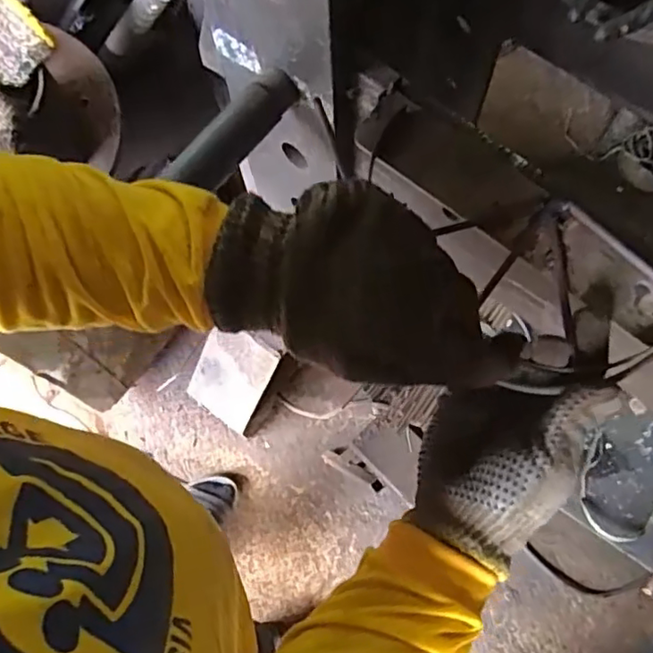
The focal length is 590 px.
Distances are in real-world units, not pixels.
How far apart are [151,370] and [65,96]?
0.873 meters

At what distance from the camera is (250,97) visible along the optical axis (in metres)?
0.472

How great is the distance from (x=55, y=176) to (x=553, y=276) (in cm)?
29.6

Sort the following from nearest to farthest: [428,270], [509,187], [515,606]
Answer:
[428,270]
[509,187]
[515,606]

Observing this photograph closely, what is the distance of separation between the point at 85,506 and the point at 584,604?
3.864 feet

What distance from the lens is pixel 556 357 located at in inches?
13.54

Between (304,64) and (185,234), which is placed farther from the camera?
(304,64)

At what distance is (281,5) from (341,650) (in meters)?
0.405

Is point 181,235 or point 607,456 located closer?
point 181,235

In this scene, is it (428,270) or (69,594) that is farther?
(428,270)

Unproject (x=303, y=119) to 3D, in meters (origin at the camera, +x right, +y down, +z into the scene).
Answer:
(-0.018, -0.165, 0.503)

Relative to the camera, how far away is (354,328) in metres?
0.299

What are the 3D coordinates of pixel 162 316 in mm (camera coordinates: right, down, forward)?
(-90, -4, 333)

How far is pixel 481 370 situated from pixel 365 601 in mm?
147

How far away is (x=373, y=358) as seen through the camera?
314 mm

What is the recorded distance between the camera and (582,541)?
1.182 m

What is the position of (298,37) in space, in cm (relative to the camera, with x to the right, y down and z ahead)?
(-1.8, -19.5, 43.2)

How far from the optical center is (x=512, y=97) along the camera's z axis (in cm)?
156.8

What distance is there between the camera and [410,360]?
31.1cm

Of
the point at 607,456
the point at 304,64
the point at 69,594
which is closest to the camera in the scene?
the point at 69,594

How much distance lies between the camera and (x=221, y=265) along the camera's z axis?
31.5 cm

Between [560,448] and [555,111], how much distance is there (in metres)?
1.420

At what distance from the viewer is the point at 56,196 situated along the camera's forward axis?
0.318m
